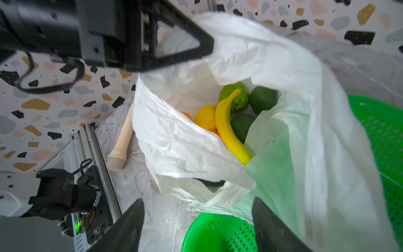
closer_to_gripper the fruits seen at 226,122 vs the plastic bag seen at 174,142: plastic bag
